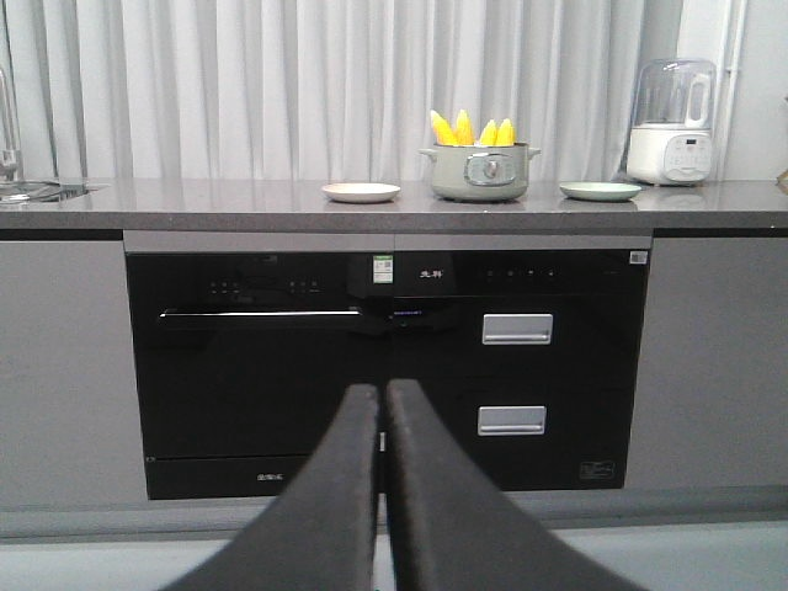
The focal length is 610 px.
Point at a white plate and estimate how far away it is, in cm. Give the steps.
Location: (360, 192)
Endpoints: (323, 193), (399, 193)
Span in pixels = 399 − 323 = 76 px
Real span ≈ 18.2 cm
Distance from the camera = focal length × real span ÷ span in pixels = 610 × 18.2 ÷ 76 = 146.1 cm
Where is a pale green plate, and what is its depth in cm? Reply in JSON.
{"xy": [600, 190], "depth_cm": 147.8}
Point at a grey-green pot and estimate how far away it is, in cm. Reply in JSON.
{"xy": [479, 172], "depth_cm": 139.6}
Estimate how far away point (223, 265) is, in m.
1.331
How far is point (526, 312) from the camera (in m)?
1.408
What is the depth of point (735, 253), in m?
1.389
